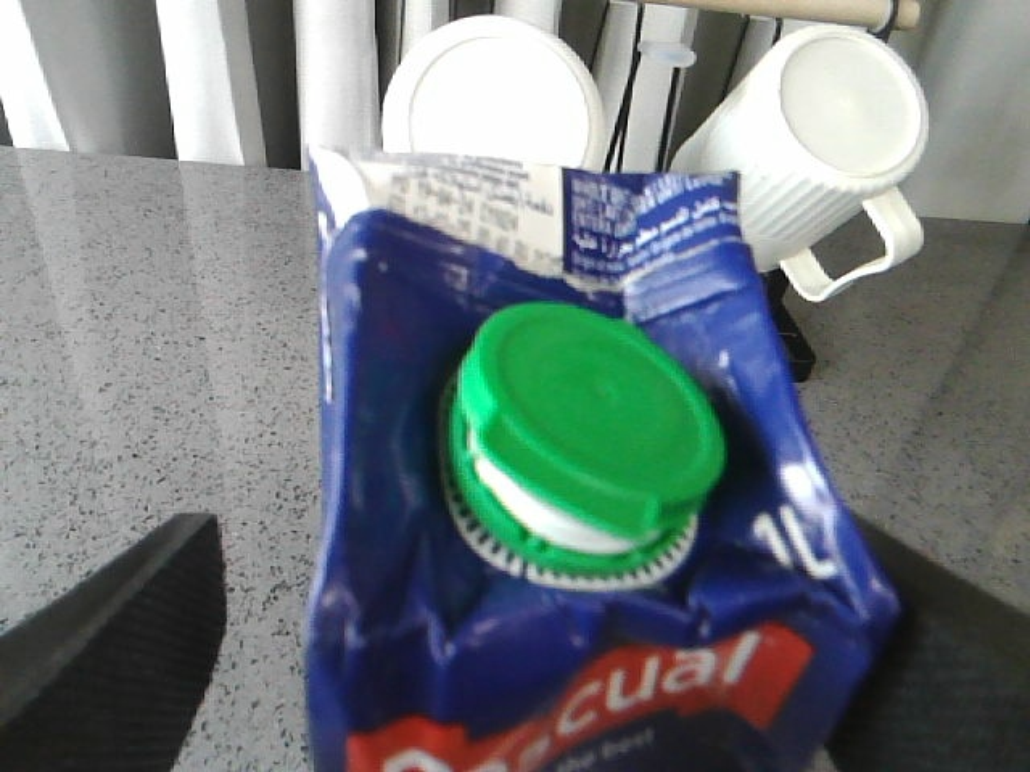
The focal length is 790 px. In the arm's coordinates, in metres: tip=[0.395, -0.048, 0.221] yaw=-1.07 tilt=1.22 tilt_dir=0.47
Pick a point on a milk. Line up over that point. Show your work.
Milk: pixel (580, 533)
Going straight down, the gripper lands at: (512, 579)
Error right in the image: about 0.003 m
Error up in the image: about -0.018 m (measured parallel to the ground, though from here the point appears above the landing spot)
Image right, in the arm's axes = (cos(yaw), sin(yaw)) = (cos(-1.07), sin(-1.07)) = (0.480, -0.877)
Image up, in the arm's axes = (-sin(yaw), cos(yaw)) = (0.877, 0.480)
Move = error right * image right + error up * image up = 0.003 * (0.480, -0.877) + (-0.018) * (0.877, 0.480) = (-0.014, -0.011) m
Goal = tip + move = (0.395, -0.048) + (-0.014, -0.011) = (0.381, -0.059) m
Length of the move = sqrt((-0.014)^2 + (-0.011)^2) = 0.018 m
Lined up already (within 0.02 m)? 0.018 < 0.02, so yes
